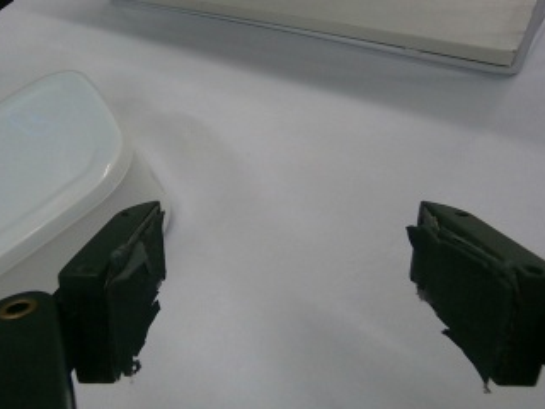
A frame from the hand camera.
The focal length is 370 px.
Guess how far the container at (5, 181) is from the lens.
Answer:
165 millimetres
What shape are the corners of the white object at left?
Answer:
Rounded
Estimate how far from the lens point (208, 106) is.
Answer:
262 millimetres
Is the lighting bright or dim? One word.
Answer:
Dim
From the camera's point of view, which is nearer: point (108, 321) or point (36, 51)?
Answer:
Point (108, 321)
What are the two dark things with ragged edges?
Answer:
Gripper fingers
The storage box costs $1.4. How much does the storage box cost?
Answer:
The storage box costs $1.4.
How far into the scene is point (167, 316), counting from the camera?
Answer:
184 millimetres
